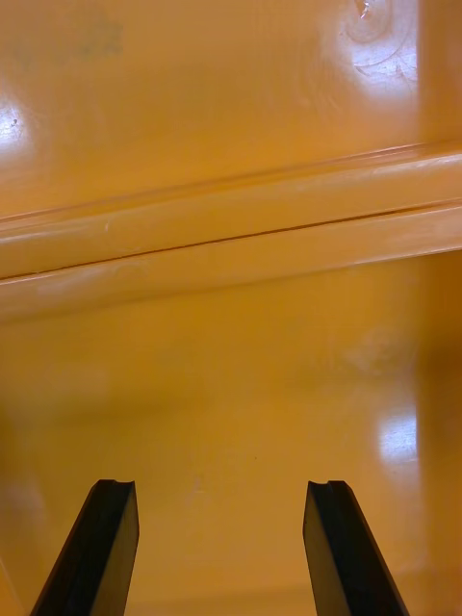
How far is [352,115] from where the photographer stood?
17.1 centimetres

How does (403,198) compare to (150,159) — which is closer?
(403,198)

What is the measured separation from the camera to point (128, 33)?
162mm

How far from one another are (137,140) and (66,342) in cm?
11.0

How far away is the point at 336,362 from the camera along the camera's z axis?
20.7 cm

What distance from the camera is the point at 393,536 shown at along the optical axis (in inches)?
9.54

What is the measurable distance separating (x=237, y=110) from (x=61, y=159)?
0.279ft

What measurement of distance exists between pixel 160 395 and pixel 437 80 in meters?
0.20

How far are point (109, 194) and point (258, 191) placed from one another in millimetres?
89

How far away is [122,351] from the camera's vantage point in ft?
0.68

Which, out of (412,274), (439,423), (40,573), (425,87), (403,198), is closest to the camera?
(403,198)

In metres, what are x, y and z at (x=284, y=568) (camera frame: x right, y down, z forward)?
(0.041, 0.174, 0.250)

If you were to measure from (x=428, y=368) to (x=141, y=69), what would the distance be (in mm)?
207

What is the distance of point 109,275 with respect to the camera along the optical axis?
0.423 feet

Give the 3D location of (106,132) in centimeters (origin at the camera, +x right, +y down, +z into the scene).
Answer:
(-5.4, -8.1, 17.4)

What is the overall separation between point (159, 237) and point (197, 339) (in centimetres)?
8.7

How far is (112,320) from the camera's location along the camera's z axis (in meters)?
0.20

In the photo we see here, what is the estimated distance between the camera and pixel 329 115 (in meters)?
0.17

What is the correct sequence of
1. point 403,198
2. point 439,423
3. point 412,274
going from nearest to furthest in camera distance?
point 403,198
point 412,274
point 439,423

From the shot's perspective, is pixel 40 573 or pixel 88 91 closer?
pixel 88 91

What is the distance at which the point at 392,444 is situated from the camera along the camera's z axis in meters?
0.22

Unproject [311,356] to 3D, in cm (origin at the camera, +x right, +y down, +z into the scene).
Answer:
(4.8, 2.6, 20.6)

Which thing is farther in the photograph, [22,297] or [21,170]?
[21,170]
